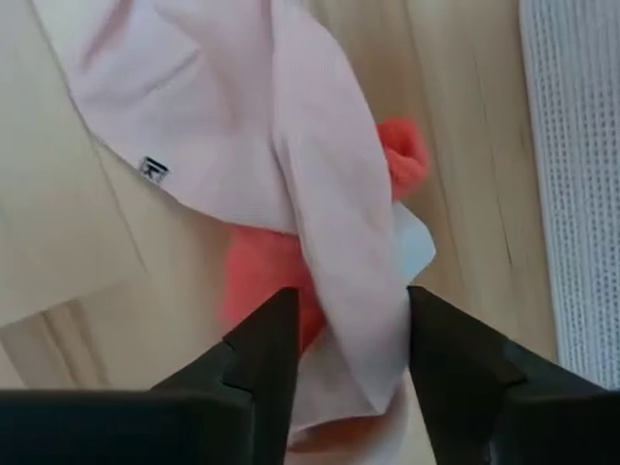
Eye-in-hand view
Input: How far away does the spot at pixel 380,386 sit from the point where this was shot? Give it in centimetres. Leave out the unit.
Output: 9.6
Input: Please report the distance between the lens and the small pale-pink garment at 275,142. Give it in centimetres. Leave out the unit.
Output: 10.0
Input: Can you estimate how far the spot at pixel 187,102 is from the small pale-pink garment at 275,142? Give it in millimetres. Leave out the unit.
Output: 35
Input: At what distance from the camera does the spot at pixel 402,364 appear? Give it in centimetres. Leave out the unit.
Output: 9.7
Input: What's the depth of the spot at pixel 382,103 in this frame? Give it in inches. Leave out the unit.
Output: 6.2
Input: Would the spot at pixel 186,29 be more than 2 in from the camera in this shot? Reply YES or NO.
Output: YES
